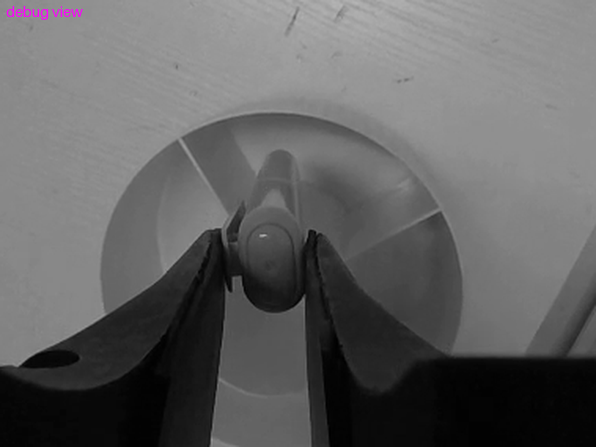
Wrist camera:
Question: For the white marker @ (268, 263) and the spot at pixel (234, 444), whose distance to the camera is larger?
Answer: the spot at pixel (234, 444)

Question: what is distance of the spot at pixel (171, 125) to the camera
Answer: approx. 33.0 cm

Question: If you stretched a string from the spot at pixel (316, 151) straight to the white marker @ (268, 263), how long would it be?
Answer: approx. 11.7 cm

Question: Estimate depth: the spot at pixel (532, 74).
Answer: approx. 30.5 cm

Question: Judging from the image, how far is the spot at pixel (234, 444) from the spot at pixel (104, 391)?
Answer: approx. 22.0 cm

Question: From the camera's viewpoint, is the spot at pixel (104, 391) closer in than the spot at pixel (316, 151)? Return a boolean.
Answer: true

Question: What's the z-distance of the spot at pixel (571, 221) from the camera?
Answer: approx. 32.5 cm

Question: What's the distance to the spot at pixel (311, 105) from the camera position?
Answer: approx. 32.1 cm

